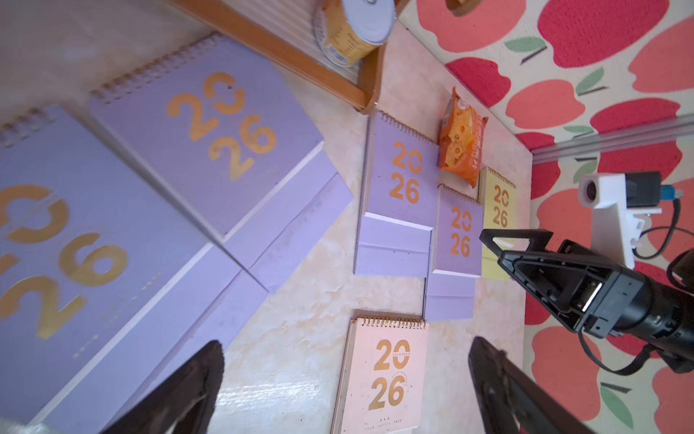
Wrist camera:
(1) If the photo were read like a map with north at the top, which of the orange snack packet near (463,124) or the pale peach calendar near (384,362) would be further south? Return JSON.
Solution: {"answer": "the pale peach calendar"}
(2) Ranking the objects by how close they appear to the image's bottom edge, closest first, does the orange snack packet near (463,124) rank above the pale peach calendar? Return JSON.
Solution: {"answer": "no"}
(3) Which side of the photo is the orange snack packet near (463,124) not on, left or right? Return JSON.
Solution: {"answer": "left"}
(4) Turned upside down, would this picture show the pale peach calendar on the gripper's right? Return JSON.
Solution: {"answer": "no"}
